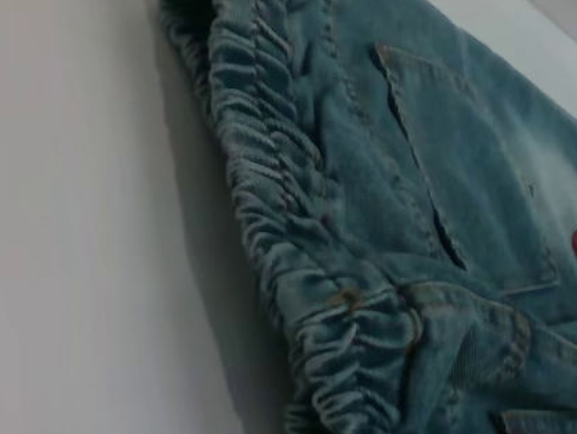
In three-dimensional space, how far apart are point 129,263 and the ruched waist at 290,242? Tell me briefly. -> Measured point to point, point 129,263 and the ruched waist at 290,242 are 50 millimeters apart.
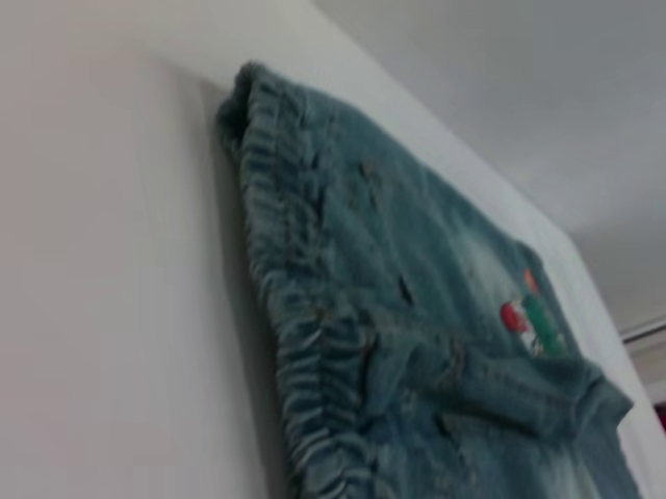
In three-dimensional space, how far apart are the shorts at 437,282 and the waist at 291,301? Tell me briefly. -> Measured point to point, the shorts at 437,282 and the waist at 291,301 are 213 millimeters apart.
